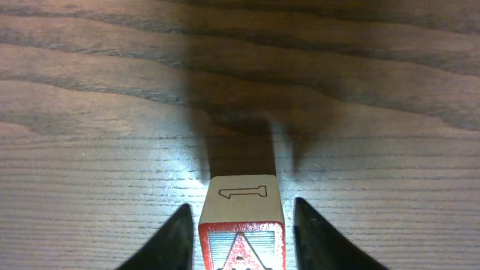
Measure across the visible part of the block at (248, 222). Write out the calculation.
Real size: about 2.8 cm
Edges: (199, 222), (283, 222)
Apparent size = 283 - 199 = 84 px
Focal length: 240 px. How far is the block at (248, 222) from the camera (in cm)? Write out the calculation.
Depth = focal length * real size / apparent size = 240 * 2.8 / 84 = 8.0 cm
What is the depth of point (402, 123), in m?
0.097
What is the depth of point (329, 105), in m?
0.096
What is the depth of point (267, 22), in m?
0.086
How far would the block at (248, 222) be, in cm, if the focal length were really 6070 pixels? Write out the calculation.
Depth = focal length * real size / apparent size = 6070 * 2.8 / 84 = 202.3 cm
